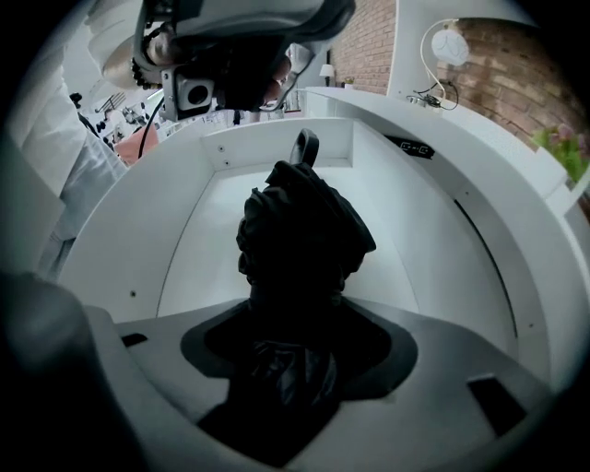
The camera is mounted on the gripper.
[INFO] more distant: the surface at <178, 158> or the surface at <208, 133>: surface at <208, 133>
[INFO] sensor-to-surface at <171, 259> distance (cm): 16.0
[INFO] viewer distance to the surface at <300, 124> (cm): 22.2
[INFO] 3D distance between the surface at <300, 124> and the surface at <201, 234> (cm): 25.5
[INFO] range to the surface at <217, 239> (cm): 17.4
